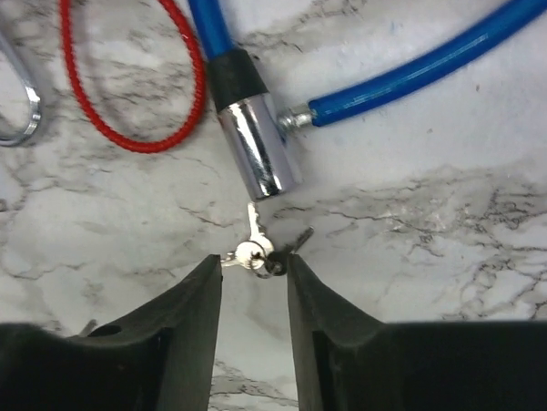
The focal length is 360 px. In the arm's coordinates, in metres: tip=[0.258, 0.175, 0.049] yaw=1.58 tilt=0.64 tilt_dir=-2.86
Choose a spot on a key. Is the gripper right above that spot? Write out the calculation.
Key: at (277, 263)
Where the gripper would land: (269, 238)
Gap right in the picture: about 0.005 m
Gap up in the picture: about -0.013 m
Picture right, in the arm's axes = (cos(yaw), sin(yaw)) = (cos(1.58), sin(1.58)) = (-0.009, 1.000)
Picture up, in the arm's axes = (-sin(yaw), cos(yaw)) = (-1.000, -0.009)
Move = gap right * picture right + gap up * picture up = 0.005 * (-0.009, 1.000) + (-0.013) * (-1.000, -0.009) = (0.013, 0.005) m
New position = tip + move = (0.258, 0.175) + (0.013, 0.005) = (0.271, 0.180) m
Distance to move = sqrt(0.013^2 + 0.005^2) = 0.014 m
Lined up (within 0.02 m)? 0.014 < 0.02, so yes
